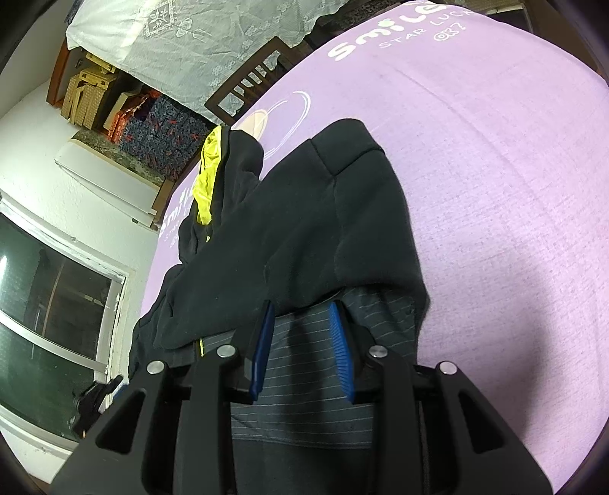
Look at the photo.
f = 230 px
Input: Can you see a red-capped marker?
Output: nope
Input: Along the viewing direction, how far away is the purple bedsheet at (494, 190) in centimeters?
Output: Approximately 9.1 cm.
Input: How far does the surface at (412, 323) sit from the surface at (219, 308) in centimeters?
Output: ~15.9 cm
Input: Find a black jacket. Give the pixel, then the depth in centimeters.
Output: (324, 228), 13.8 cm
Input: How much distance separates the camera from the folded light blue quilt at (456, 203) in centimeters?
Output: I can't tell, because I don't see any folded light blue quilt.
